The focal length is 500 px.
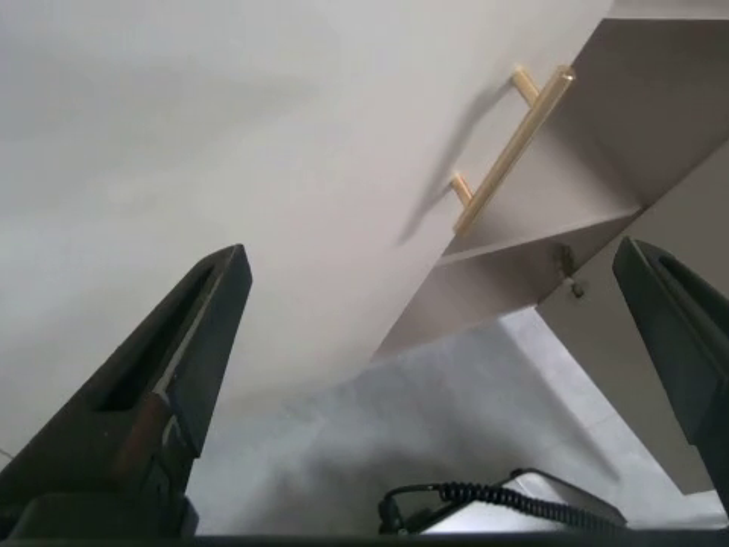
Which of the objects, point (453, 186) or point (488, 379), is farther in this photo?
point (488, 379)

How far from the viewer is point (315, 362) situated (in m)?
0.579

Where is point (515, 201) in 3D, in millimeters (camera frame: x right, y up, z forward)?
(186, 89, 599)

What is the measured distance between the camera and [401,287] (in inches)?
19.93

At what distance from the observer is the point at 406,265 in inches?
17.83

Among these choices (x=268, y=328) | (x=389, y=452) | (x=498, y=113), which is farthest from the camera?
(x=389, y=452)

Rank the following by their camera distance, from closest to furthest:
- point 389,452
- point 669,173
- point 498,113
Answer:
1. point 498,113
2. point 669,173
3. point 389,452

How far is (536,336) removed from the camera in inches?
38.79

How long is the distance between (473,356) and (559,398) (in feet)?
0.624

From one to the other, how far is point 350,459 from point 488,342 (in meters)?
0.350

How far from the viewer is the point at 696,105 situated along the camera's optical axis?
22.34 inches

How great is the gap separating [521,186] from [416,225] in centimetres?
28.9

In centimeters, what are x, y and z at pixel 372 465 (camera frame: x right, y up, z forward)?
(1.5, -30.5, 78.6)

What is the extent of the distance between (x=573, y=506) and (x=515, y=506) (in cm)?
9.5

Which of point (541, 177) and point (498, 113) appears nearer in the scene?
point (498, 113)

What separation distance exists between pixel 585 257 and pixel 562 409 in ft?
1.066

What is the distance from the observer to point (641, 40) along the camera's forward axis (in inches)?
24.03

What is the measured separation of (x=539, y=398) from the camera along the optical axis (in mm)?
916

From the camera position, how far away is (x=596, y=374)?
0.819 metres

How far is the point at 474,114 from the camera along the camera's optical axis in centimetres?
28.8

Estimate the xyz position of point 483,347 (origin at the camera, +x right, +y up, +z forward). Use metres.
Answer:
(0.231, -0.141, 0.942)

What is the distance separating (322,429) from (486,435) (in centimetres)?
28.9

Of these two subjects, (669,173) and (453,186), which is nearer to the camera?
(453,186)
